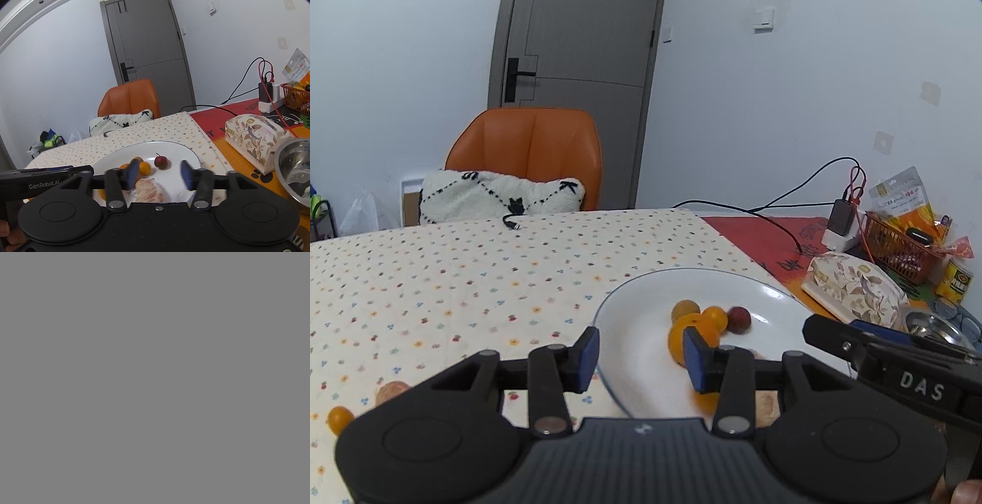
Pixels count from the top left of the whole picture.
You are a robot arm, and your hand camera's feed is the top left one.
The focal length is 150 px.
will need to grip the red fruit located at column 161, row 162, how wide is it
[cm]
2.6 cm
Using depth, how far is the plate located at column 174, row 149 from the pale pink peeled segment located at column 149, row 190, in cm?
9.9 cm
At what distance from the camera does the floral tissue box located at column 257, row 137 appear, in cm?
19.0 cm
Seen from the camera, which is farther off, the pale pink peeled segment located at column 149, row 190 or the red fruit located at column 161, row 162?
the red fruit
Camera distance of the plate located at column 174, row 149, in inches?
10.4 in
